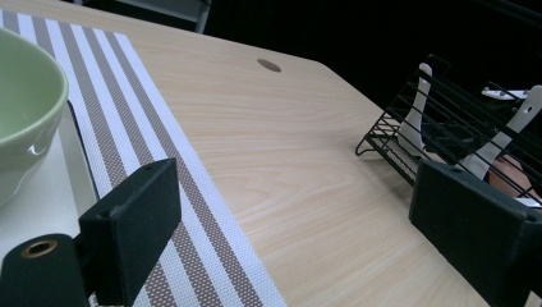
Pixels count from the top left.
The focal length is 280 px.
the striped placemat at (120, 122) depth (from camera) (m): 0.233
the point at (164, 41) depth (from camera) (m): 0.402
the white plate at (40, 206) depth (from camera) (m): 0.152
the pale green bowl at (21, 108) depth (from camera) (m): 0.154
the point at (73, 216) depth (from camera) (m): 0.155
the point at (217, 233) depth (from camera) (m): 0.190
